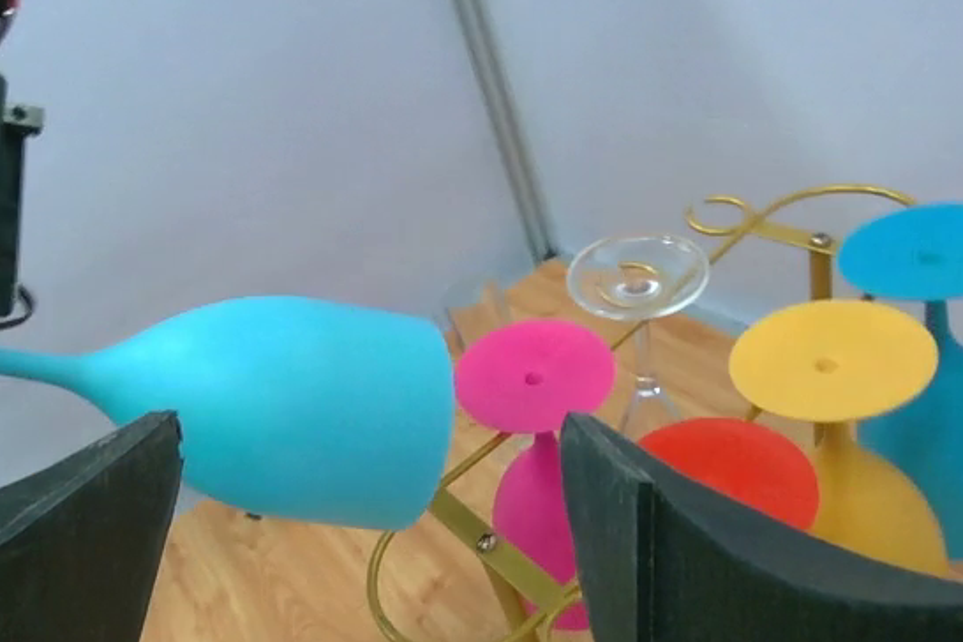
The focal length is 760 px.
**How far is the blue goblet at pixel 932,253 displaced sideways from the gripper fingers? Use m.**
For the blue goblet at pixel 932,253: 0.244 m right.

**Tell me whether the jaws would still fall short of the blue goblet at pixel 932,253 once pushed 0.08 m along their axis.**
Yes

